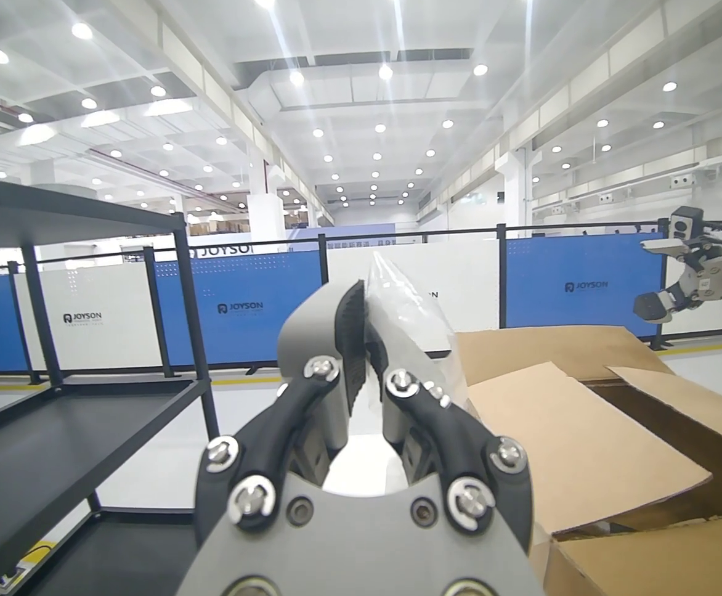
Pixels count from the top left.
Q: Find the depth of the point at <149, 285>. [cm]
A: 243.8 cm
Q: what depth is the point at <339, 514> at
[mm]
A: 54 mm
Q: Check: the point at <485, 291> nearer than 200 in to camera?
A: yes
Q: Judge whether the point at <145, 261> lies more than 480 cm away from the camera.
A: no
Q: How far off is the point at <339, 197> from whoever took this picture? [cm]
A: 749.0 cm
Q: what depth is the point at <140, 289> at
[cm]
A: 245.1 cm
